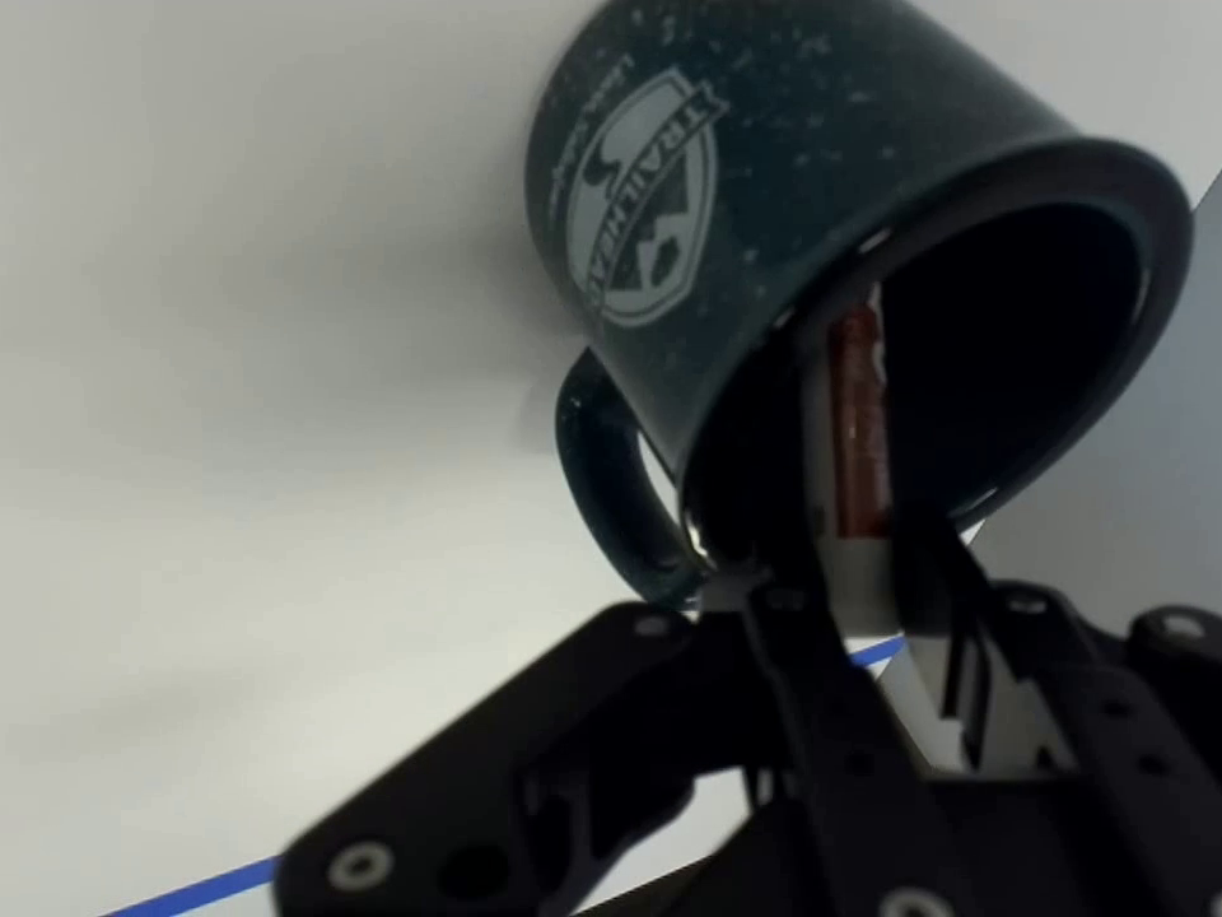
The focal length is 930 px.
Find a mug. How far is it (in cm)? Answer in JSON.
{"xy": [787, 157], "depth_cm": 13.9}
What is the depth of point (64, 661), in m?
0.24
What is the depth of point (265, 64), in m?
0.16
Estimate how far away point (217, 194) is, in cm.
17.5
